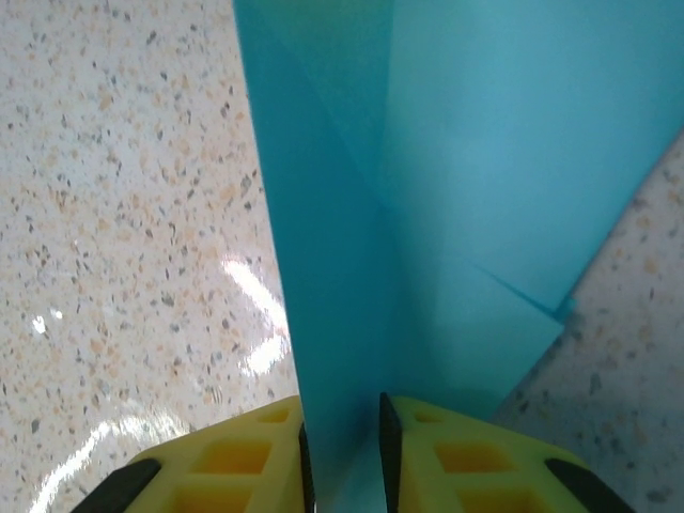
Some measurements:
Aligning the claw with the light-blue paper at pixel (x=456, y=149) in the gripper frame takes 0.9 inches to the right and 2.1 inches up.
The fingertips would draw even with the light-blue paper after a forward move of 0.9 inches.
